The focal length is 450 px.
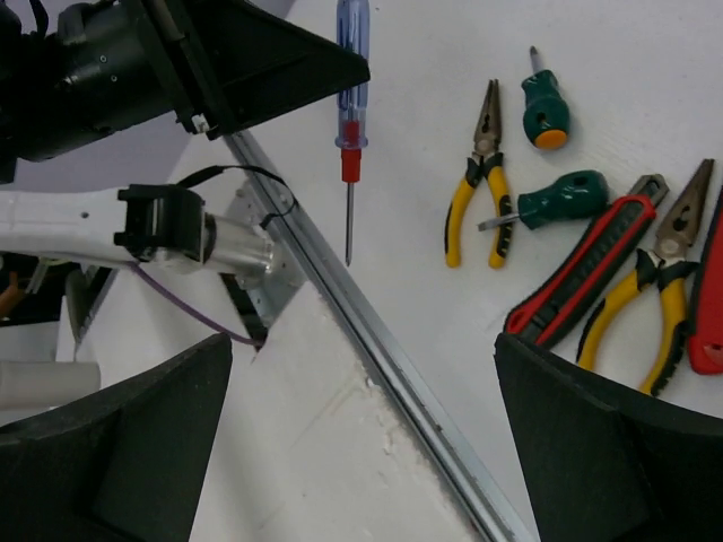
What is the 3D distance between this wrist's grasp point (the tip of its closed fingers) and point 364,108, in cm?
15.5

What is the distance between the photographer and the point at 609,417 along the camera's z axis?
0.080 meters

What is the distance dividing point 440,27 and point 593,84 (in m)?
0.176

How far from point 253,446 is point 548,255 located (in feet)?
1.294

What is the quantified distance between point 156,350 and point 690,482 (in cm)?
76.4

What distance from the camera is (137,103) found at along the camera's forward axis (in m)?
0.234

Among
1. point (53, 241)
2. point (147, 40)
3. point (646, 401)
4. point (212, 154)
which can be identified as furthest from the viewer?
point (212, 154)

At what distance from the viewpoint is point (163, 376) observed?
104 millimetres

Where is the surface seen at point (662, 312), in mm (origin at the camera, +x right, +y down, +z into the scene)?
(187, 24, 279)

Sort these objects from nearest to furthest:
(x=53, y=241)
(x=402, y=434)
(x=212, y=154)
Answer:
(x=402, y=434)
(x=53, y=241)
(x=212, y=154)

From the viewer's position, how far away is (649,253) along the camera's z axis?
0.935ft

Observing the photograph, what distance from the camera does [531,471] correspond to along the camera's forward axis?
117mm

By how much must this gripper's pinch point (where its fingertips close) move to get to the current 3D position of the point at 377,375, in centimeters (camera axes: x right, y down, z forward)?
(1.2, 7.3, 27.4)

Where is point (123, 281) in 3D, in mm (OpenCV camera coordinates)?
(-464, 15, 842)

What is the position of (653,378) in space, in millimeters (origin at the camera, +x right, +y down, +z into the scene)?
(176, 64, 270)

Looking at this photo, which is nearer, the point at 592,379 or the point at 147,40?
the point at 592,379

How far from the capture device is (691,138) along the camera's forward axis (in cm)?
28.8

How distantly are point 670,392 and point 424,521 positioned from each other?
21.3 centimetres

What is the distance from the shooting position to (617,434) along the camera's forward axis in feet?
0.252

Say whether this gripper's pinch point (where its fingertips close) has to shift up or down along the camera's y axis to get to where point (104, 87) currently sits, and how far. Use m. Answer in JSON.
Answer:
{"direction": "up", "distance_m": 0.120}

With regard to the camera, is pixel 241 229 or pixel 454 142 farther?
pixel 241 229

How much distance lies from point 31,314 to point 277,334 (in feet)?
4.364

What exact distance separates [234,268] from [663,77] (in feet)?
1.461

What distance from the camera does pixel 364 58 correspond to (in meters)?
0.234

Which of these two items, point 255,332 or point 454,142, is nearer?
point 454,142

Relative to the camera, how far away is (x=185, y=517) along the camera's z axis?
11.1 cm

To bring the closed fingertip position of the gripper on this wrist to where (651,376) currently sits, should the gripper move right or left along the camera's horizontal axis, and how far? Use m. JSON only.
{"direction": "right", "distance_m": 0.178}
